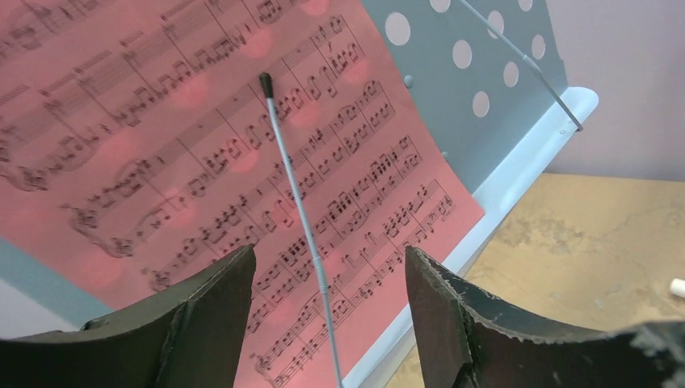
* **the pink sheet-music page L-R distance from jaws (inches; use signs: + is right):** -3.6
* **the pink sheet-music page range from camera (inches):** 6.7
